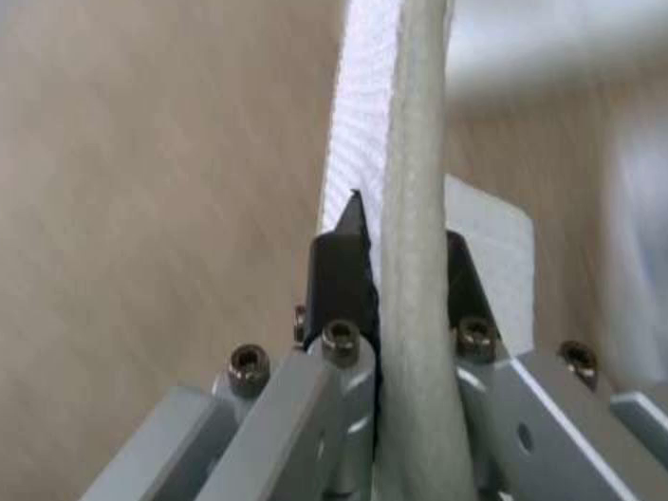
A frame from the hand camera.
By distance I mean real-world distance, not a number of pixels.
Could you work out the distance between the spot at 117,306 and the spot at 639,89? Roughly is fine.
Roughly 408 mm in a straight line.
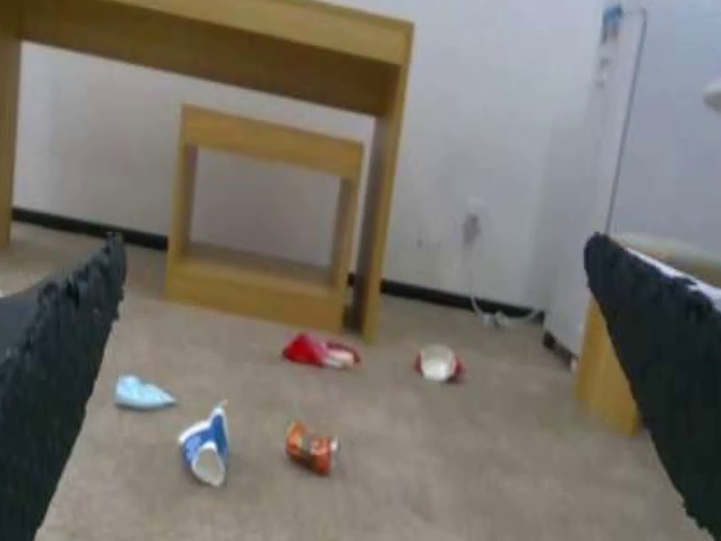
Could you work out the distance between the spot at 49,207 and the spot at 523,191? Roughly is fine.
Roughly 2002 mm in a straight line.
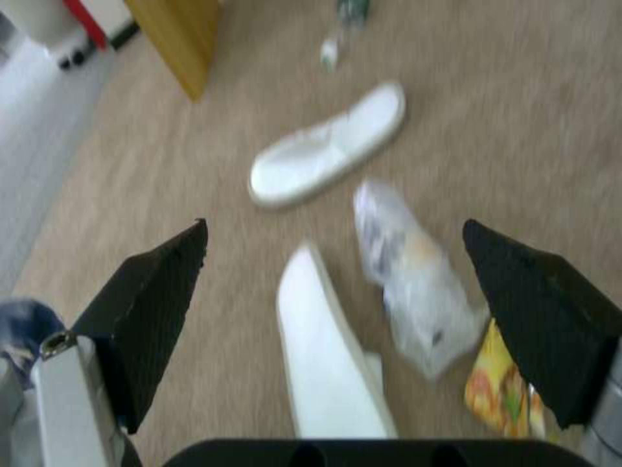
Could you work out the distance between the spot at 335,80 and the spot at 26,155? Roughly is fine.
Roughly 1402 mm in a straight line.
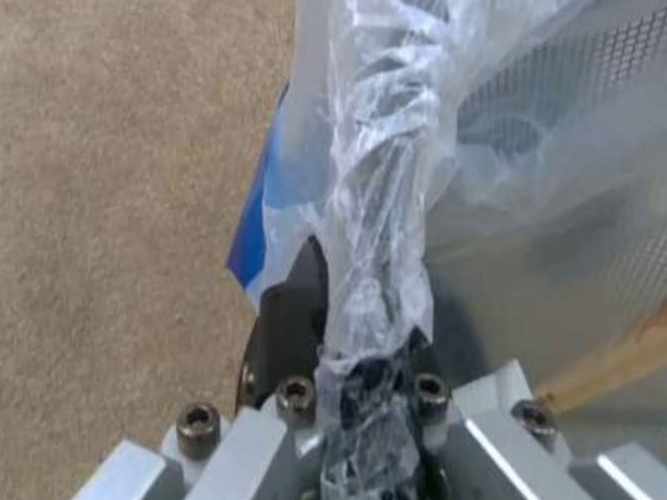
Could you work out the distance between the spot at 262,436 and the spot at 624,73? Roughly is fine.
Roughly 179 mm in a straight line.
